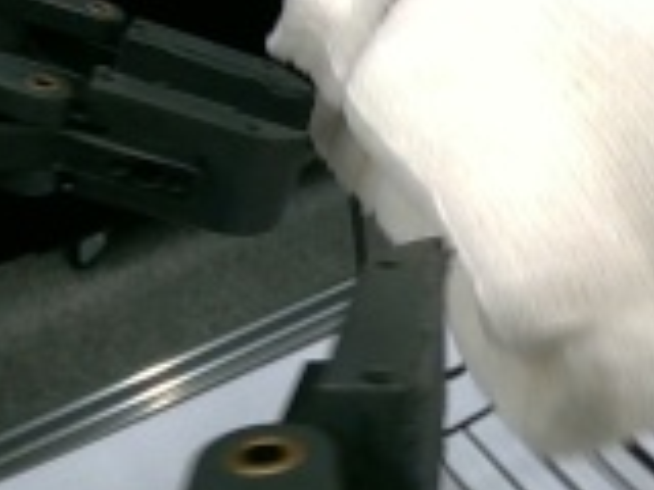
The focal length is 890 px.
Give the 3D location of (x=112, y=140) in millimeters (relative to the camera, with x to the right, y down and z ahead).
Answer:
(-38, -19, 171)

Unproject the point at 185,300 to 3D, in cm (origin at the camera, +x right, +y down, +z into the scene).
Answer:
(-21.9, 8.9, 149.1)

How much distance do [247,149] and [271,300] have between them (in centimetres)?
129.9

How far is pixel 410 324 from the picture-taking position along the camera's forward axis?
0.292ft

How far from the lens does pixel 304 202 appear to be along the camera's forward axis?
1672 mm

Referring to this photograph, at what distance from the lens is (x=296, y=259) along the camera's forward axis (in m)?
1.538

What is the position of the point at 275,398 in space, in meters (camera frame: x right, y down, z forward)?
(-0.024, 0.076, 0.454)

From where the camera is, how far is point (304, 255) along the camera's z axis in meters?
1.549

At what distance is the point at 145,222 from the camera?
1673 millimetres

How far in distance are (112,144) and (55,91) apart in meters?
0.013

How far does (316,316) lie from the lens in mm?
1419

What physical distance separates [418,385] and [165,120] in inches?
4.14

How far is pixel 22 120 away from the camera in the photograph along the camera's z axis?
0.164 meters

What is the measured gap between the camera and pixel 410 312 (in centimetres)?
9.2

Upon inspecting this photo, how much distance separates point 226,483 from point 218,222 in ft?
0.368

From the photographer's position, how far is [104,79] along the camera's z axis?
171mm
